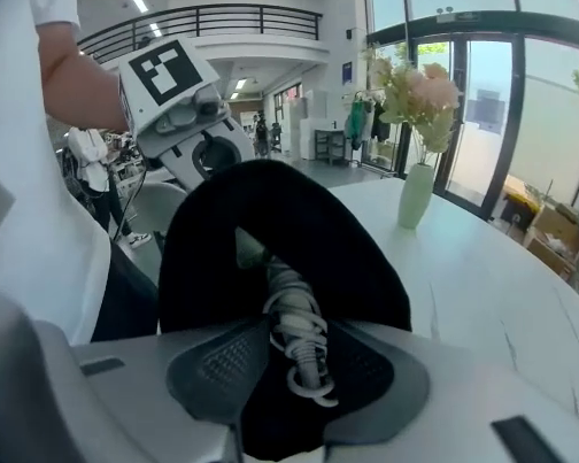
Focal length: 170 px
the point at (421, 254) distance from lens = 247 millimeters
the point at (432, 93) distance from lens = 171 millimeters
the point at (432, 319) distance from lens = 157 millimeters
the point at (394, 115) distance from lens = 228 millimeters
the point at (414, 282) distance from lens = 206 millimeters
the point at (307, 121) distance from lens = 3750 millimeters
